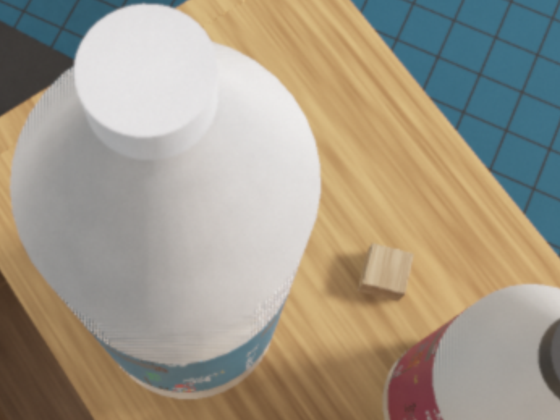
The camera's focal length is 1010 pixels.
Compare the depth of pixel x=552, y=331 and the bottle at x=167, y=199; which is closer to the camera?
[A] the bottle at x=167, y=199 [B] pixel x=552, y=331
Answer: [A]
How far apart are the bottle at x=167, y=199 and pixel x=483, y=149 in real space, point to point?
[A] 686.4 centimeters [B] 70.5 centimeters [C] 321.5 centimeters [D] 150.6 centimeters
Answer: [B]
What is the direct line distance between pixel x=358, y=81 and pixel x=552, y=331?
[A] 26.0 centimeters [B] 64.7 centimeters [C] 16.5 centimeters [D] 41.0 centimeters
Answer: [A]
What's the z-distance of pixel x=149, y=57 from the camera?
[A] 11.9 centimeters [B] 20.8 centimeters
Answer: [B]
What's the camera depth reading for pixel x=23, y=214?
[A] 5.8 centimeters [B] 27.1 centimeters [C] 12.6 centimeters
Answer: [B]
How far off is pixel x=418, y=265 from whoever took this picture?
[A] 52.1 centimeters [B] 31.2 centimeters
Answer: [A]
